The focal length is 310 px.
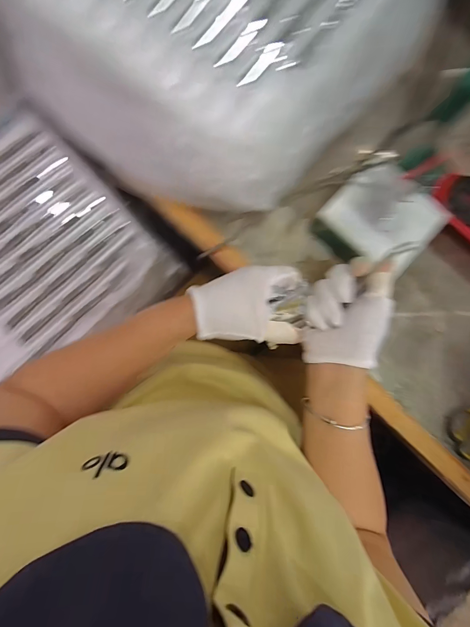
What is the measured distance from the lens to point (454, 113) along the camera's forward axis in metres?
0.207

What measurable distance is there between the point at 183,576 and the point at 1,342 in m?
0.462

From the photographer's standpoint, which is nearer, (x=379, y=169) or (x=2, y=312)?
(x=379, y=169)

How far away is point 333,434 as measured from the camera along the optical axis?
1.088ft

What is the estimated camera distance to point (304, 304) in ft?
1.036

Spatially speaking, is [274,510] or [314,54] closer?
[274,510]

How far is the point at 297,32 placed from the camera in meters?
0.343

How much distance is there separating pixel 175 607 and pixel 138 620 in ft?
0.058

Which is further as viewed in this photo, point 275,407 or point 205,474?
point 275,407

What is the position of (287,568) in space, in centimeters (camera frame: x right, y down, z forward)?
(3.1, 15.2, 18.6)

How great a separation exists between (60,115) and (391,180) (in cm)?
41.4

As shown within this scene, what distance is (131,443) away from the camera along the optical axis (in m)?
0.222

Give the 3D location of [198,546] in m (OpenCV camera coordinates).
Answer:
(-0.021, 0.132, 0.178)

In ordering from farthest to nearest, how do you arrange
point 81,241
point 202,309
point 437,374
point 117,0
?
point 81,241 → point 437,374 → point 117,0 → point 202,309

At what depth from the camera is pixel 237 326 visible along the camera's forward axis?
297 mm

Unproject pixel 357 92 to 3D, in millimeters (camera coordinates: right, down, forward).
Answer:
(132, -238, 338)

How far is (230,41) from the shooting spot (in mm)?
336

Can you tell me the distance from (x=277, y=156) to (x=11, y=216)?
16.93 inches

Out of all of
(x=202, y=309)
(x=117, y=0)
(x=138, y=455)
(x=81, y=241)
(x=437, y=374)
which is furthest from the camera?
(x=81, y=241)

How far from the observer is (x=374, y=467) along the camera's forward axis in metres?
0.343

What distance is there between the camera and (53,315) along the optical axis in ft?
1.614

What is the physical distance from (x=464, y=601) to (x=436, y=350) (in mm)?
585

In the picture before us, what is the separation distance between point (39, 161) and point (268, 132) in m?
0.396
